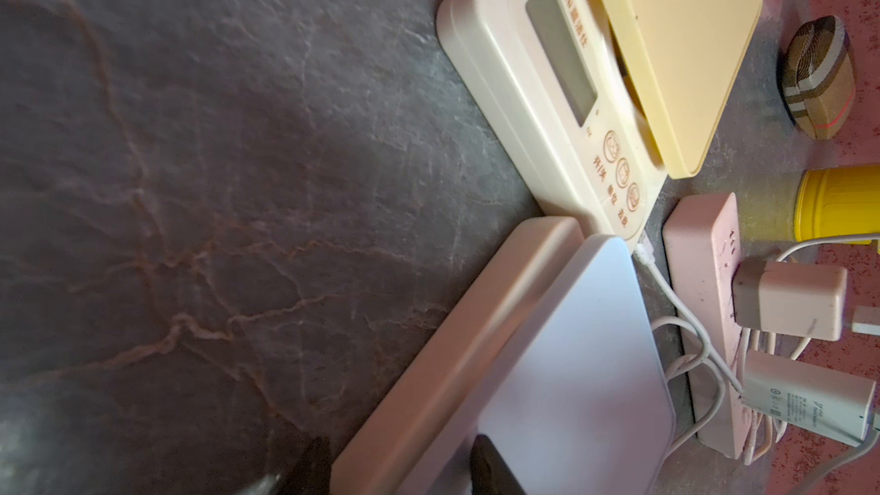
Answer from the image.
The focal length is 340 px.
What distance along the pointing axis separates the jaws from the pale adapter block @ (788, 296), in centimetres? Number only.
11.1
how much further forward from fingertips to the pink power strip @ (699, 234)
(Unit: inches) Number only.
5.0
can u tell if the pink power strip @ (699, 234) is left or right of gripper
right
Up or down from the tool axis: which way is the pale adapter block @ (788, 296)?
down
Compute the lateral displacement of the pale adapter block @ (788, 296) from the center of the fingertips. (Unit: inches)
right 9.3
